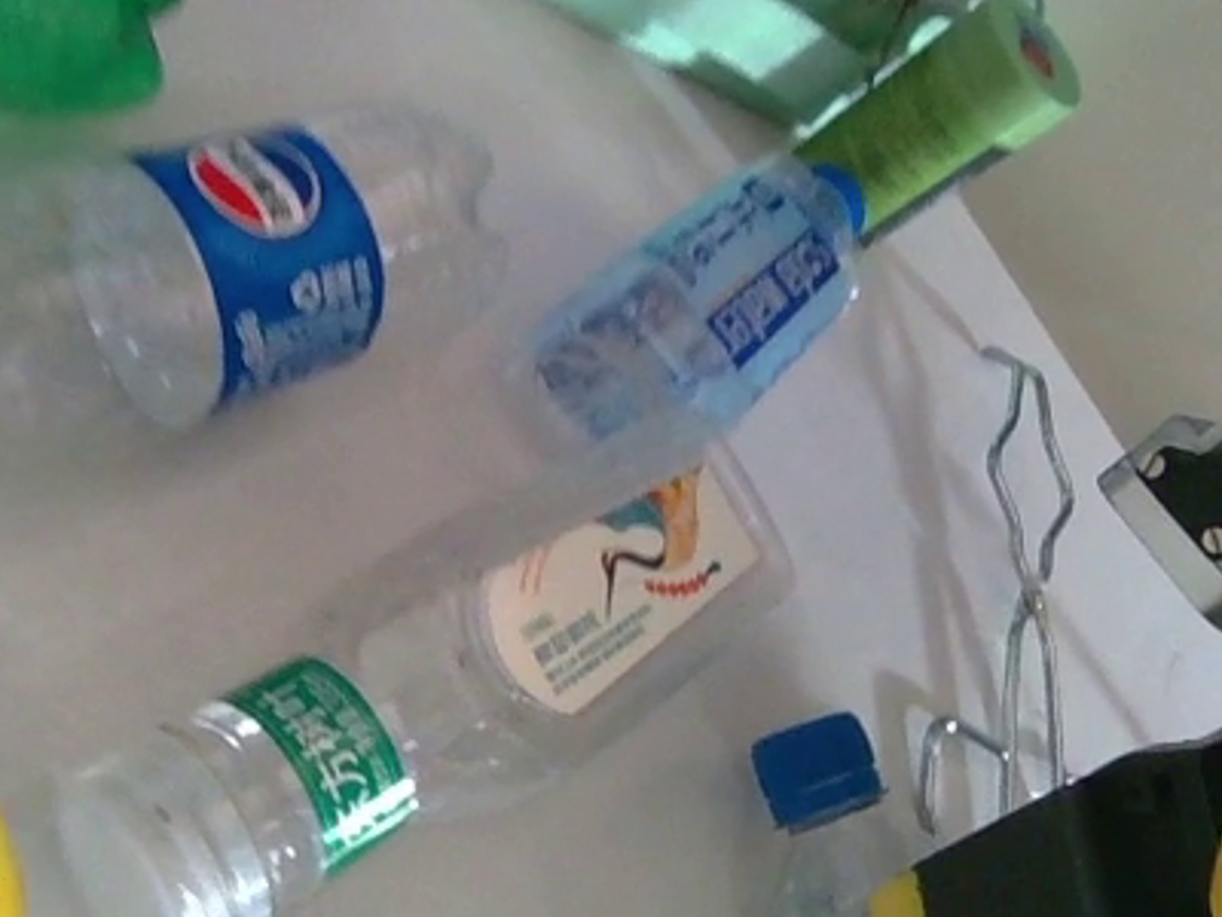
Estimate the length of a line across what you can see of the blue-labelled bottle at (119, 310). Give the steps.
Actual size ≈ 5.5 cm
Opposite edges: (93, 159), (141, 436)
Size in pixels = √((141 − 93)² + (436 − 159)²) = 281 px
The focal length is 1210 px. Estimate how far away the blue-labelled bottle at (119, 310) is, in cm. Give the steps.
Depth = focal length × actual size / size in pixels = 1210 × 5.5 / 281 = 23.7 cm
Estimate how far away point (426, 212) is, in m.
0.270
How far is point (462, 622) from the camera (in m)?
0.228
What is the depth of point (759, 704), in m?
0.348
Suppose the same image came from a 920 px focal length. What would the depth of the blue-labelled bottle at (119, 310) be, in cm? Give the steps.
Depth = focal length × actual size / size in pixels = 920 × 5.5 / 281 = 18.0 cm
